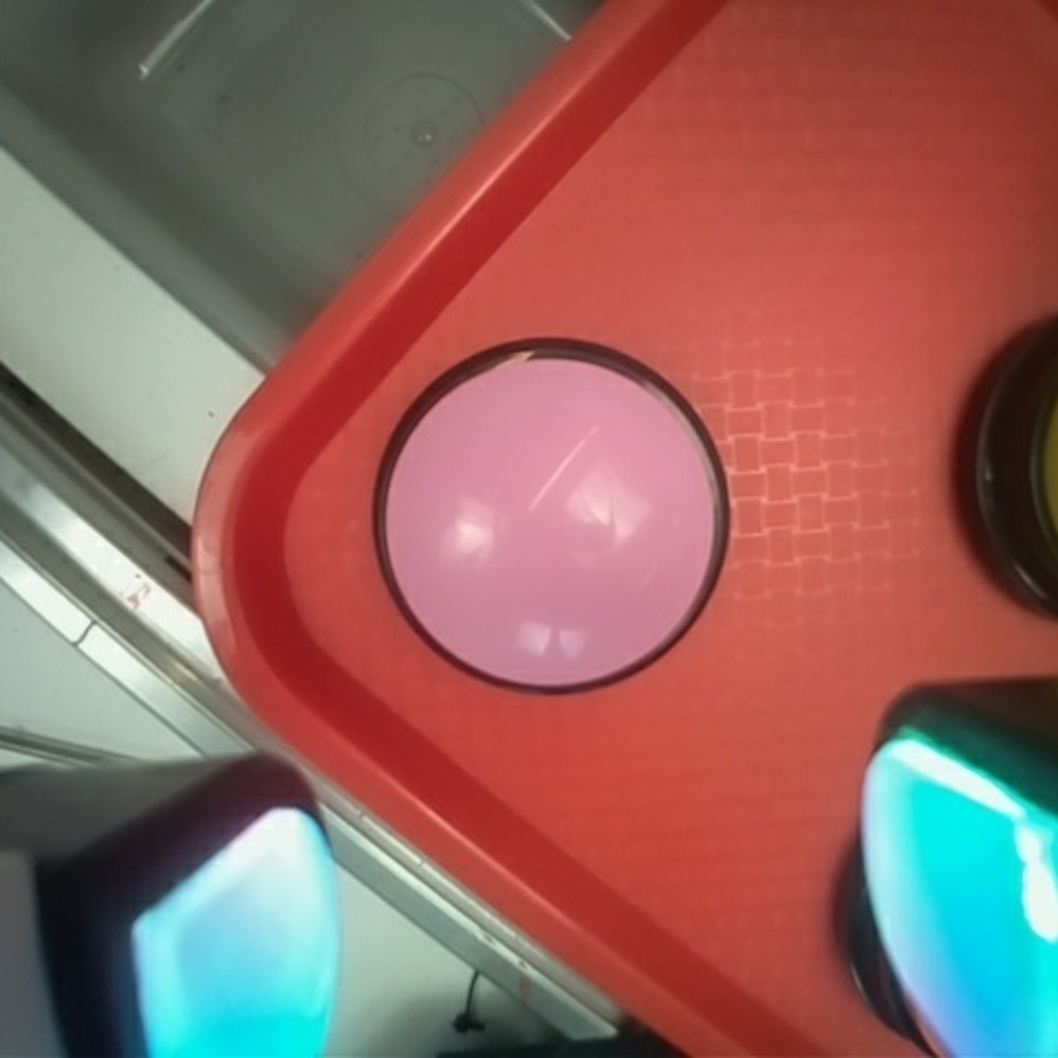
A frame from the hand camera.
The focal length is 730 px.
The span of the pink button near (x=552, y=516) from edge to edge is 7.4 cm.
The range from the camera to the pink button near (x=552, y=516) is 15.1 cm.
